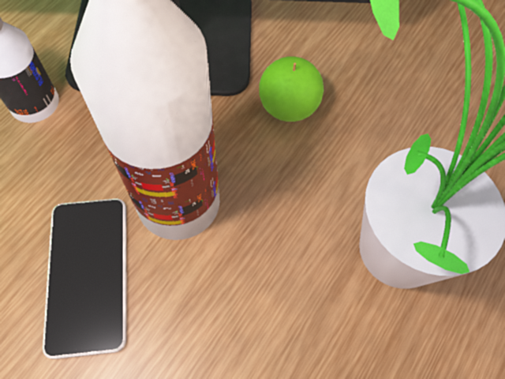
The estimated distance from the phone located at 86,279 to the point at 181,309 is 10cm.
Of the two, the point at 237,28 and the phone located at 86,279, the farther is the point at 237,28.
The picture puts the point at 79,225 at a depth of 52cm.
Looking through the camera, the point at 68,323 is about 47cm away.
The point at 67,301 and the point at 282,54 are 38cm apart.
